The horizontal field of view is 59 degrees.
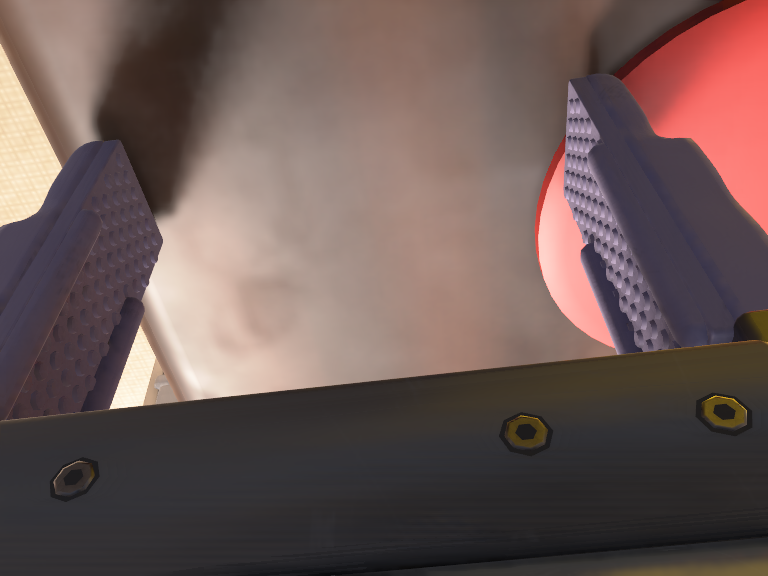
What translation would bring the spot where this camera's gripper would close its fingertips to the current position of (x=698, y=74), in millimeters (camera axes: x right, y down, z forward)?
(72, -17, -12)

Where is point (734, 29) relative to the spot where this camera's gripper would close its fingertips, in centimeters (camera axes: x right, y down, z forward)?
(7.7, -2.4, -1.6)

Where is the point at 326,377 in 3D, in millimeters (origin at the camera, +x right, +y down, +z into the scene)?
(-17, 27, 204)

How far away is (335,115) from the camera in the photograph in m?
0.148

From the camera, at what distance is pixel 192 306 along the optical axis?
0.182 metres

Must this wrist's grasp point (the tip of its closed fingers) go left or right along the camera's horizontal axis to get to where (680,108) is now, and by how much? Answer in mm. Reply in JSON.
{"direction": "right", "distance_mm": 71}

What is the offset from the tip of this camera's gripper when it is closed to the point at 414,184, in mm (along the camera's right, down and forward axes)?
(15, 3, 10)

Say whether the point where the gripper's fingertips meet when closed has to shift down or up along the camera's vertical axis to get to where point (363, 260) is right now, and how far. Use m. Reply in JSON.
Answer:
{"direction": "down", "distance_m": 0.020}

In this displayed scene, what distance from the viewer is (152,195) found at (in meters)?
0.159

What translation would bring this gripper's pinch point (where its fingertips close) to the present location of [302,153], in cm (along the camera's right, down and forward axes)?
(-1.1, -0.3, 0.3)

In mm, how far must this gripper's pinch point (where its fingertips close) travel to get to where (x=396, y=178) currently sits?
14

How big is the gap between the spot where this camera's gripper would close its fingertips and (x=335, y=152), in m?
0.006

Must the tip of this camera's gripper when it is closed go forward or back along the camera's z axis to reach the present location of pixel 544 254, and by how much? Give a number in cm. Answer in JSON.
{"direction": "forward", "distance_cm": 2.0}

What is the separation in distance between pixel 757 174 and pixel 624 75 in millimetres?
42

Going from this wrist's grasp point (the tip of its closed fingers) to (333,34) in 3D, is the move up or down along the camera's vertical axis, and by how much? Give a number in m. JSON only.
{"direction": "up", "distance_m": 0.024}

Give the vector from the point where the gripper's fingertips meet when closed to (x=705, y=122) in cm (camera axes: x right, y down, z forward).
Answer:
(7.7, -0.9, -0.4)

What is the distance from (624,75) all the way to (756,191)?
0.046 m

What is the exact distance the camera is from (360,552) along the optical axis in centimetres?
5.5

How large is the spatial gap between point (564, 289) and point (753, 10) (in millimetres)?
75

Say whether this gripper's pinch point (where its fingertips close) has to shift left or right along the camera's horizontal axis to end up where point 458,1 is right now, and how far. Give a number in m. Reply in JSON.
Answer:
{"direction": "right", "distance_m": 0.022}
